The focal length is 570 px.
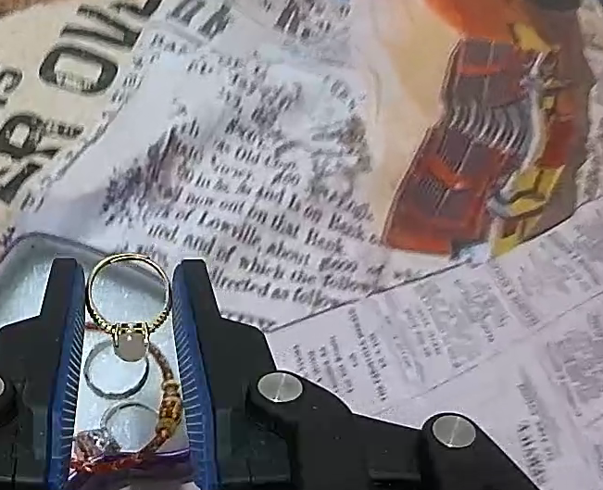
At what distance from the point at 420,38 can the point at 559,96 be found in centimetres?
12.4

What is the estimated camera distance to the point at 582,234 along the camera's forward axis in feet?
0.889

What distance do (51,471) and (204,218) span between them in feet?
0.581

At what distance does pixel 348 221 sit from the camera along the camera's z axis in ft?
0.857

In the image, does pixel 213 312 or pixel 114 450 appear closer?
pixel 213 312

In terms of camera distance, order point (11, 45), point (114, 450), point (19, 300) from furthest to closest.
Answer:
point (11, 45)
point (19, 300)
point (114, 450)

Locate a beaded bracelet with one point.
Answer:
(174,399)

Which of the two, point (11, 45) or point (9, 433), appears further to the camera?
point (11, 45)

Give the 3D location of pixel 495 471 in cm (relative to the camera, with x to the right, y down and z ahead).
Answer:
(2.9, 3.2, 7.4)

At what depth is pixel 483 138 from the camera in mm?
304

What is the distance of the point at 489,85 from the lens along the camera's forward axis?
14.27 inches

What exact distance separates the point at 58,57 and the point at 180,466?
0.703 ft

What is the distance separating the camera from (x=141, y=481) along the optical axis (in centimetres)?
18.3

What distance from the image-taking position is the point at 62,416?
0.251ft

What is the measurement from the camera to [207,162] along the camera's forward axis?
0.259m

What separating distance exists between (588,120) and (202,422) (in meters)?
0.346

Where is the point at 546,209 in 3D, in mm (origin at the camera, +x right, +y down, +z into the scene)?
(133, -12, 287)

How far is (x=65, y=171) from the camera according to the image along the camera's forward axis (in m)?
0.231
